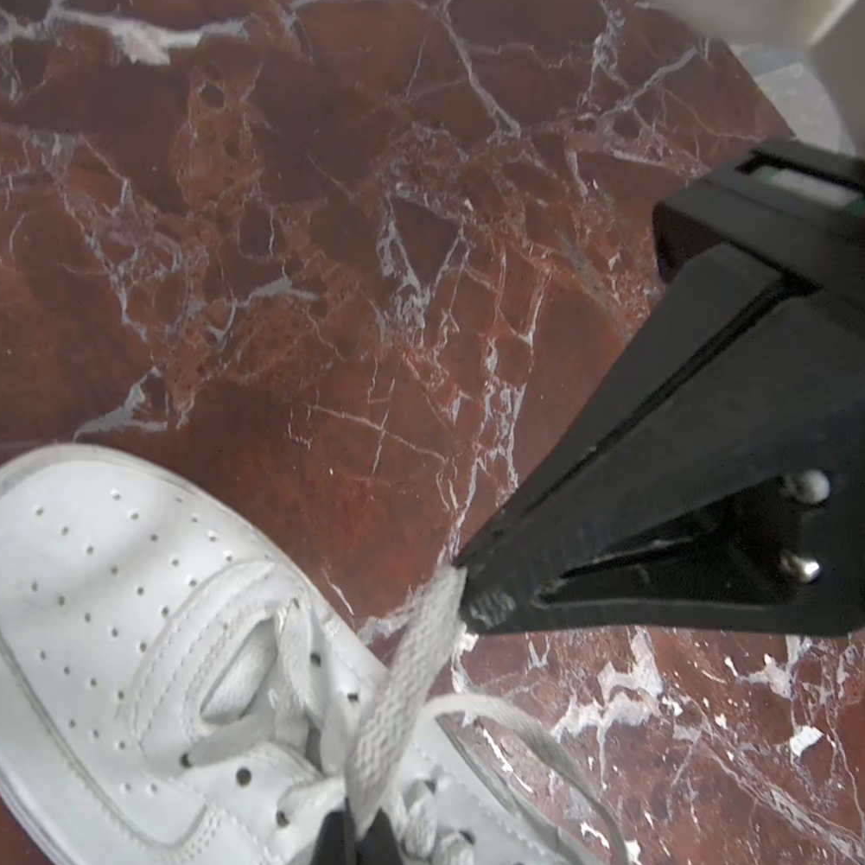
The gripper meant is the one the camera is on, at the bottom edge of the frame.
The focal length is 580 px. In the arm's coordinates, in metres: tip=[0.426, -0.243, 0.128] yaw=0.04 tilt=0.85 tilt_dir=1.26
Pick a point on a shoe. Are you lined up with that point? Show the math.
Shoe: pixel (174, 703)
Spot straight below the gripper: (280, 809)
Error right in the picture ≈ -0.025 m
Error up in the picture ≈ 0.022 m
Picture right, in the arm's axes = (cos(yaw), sin(yaw)) = (cos(0.04), sin(0.04)) = (0.999, 0.040)
Picture up, in the arm's axes = (-sin(yaw), cos(yaw)) = (-0.040, 0.999)
Move = error right × picture right + error up × picture up = -0.025 × (0.999, 0.040) + 0.022 × (-0.040, 0.999) = (-0.026, 0.021) m
Target = tip + move = (0.426, -0.243) + (-0.026, 0.021) = (0.400, -0.222) m
Distance to move = √((-0.026)² + 0.021²) = 0.033 m
Lined up (within 0.02 m)? 0.033 ≥ 0.02, so no
